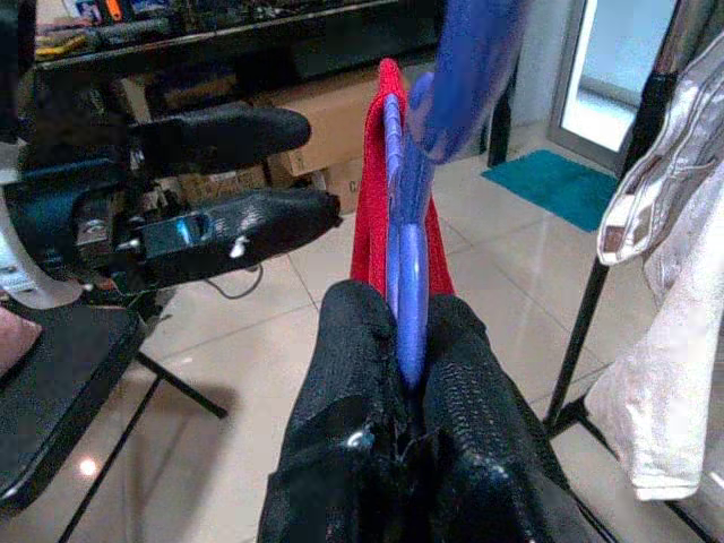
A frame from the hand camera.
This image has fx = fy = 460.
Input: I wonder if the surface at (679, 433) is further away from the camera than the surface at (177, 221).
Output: Yes
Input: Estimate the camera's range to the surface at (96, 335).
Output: 81.4 centimeters
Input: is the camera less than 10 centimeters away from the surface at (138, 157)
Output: No
